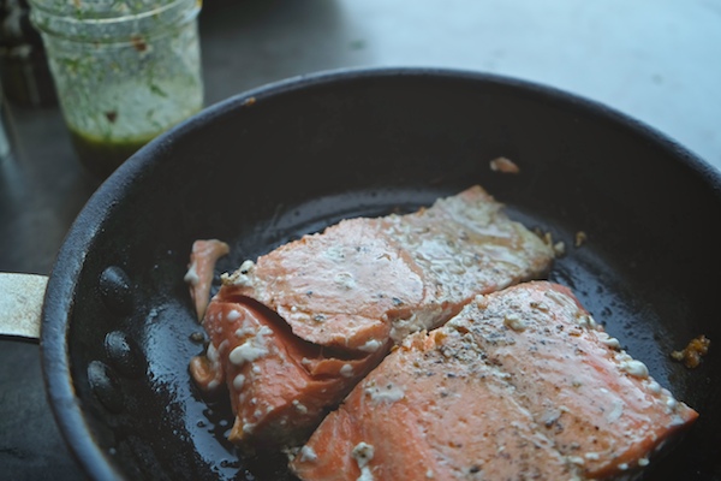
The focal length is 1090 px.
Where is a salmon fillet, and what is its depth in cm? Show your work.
Pixel: (350, 306)
Edges: (202, 385), (508, 219)
Apparent size = sqrt((508 - 202)^2 + (385 - 219)^2) = 348 px
True size: about 12.5 cm
Depth = focal length * true size / apparent size = 1090 * 12.5 / 348 = 39.2 cm
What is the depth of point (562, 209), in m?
0.46
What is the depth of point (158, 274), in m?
0.42
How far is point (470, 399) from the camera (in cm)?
35.4
